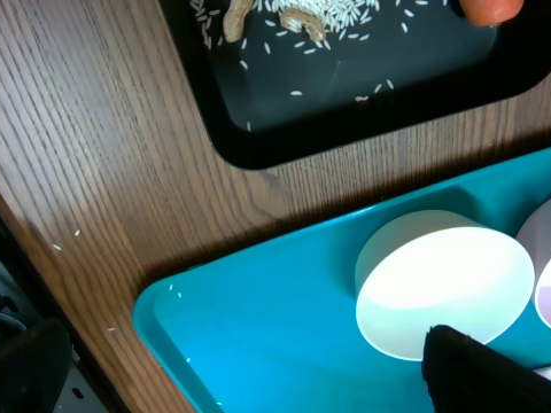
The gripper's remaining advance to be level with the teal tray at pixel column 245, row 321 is 18 centimetres.
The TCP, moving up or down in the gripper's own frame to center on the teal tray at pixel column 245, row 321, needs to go 16 centimetres down.
